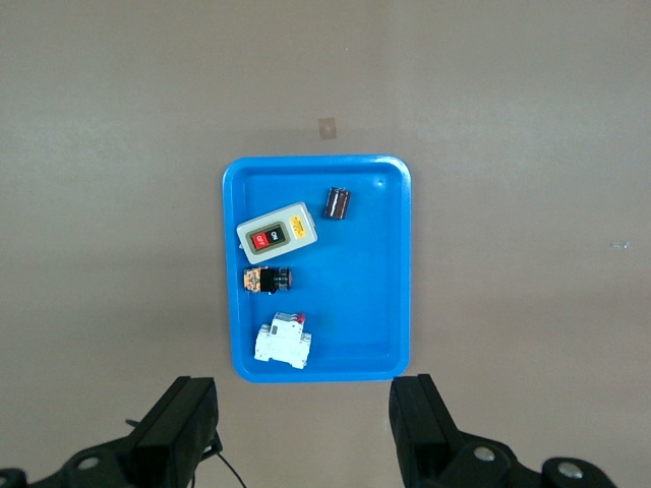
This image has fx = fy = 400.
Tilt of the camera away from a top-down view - 8 degrees
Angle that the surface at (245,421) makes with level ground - 0 degrees
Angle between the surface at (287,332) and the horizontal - 6 degrees
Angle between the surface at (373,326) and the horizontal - 1 degree
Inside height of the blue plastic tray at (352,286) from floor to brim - 31 mm
